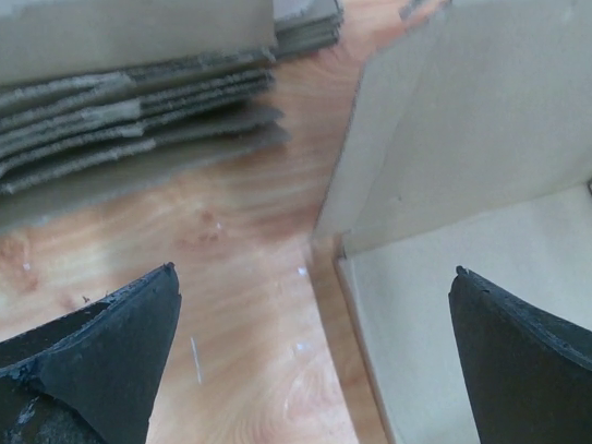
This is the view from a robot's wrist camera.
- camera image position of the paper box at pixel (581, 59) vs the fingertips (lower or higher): Higher.
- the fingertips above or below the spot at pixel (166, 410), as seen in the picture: Above.
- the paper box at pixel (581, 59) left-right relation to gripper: Right.
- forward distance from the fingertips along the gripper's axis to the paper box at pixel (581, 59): 8.1cm.
